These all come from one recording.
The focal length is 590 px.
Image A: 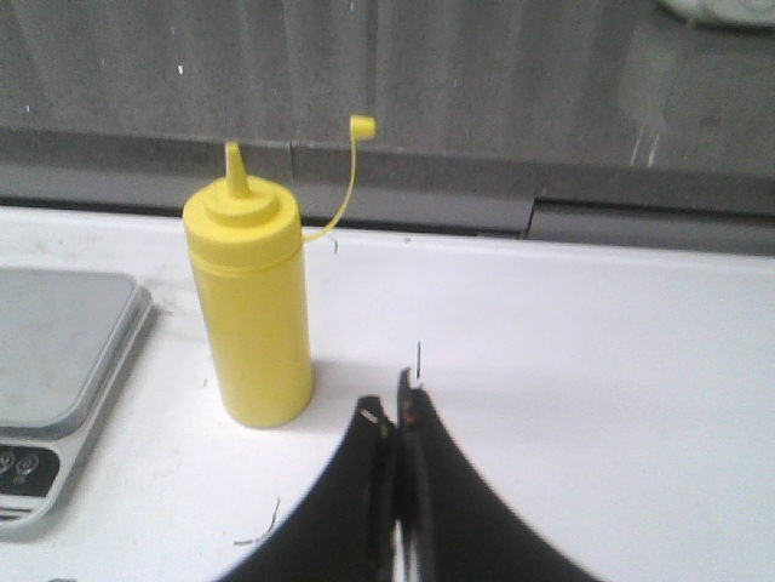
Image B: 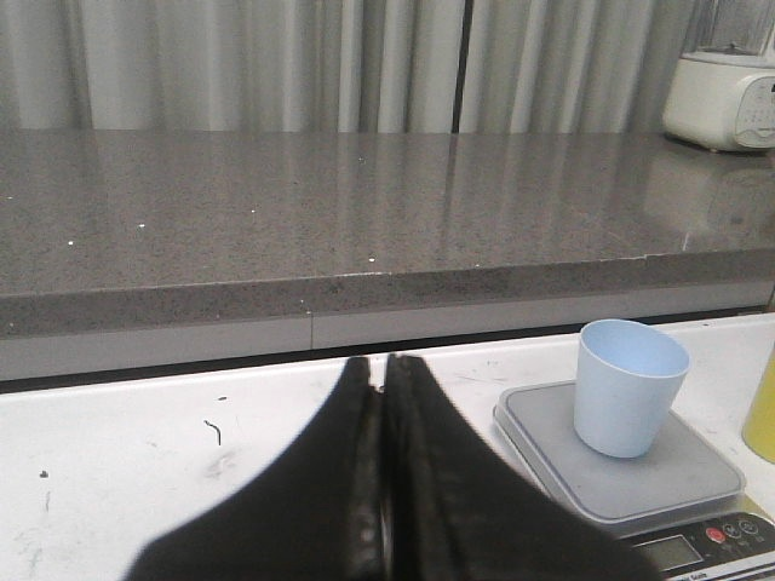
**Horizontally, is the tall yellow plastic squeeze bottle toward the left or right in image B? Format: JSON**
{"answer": "right"}

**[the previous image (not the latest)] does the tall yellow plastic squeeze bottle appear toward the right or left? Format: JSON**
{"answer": "left"}

